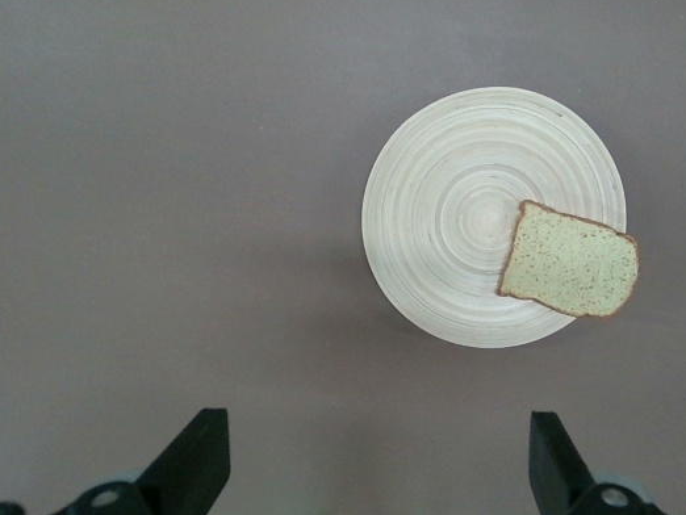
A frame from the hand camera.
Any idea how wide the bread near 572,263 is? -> 5.4 in.
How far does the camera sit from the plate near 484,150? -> 22.9 in.
